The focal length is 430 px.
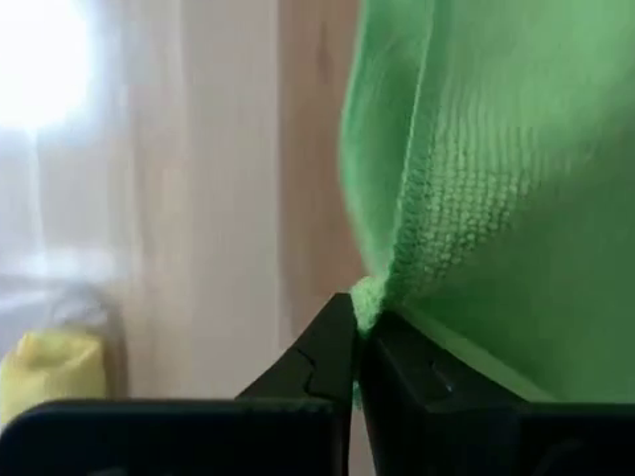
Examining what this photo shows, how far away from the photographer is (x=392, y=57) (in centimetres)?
14.5

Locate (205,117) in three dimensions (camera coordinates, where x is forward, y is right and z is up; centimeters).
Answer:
(17.6, -4.6, 4.9)

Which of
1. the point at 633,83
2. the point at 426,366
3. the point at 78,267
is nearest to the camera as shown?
the point at 426,366

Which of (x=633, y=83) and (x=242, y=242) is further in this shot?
(x=242, y=242)

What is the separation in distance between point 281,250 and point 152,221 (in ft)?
0.208

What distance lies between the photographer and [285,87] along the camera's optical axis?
0.163m

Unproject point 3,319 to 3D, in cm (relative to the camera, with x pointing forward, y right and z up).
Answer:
(23.3, -17.1, -4.4)

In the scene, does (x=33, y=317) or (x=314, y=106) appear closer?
(x=314, y=106)

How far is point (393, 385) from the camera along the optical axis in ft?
0.231

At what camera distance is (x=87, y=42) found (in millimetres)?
192

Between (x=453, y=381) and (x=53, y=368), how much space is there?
184 millimetres

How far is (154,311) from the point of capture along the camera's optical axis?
0.196 meters

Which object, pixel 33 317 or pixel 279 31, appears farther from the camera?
pixel 33 317

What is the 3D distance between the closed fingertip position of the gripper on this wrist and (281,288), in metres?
0.068

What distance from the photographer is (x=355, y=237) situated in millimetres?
159

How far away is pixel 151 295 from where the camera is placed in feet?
0.642

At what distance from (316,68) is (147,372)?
0.510 feet

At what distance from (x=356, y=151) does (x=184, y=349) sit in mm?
117

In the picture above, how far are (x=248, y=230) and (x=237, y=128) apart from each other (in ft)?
0.134

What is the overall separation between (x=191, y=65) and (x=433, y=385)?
0.529ft

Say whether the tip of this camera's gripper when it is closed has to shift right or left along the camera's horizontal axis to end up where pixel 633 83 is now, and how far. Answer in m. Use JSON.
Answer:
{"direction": "right", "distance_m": 0.080}

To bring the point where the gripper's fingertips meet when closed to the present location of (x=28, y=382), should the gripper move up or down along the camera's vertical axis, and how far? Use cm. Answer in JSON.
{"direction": "down", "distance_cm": 4.0}

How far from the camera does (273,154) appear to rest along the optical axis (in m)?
0.167

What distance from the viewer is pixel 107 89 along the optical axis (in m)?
0.191

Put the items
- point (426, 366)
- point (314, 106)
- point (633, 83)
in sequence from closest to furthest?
point (426, 366)
point (633, 83)
point (314, 106)

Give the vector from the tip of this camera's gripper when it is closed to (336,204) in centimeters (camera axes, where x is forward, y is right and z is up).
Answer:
(5.1, -0.4, 3.3)

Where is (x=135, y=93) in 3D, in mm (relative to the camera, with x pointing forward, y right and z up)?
(187, -79, 63)
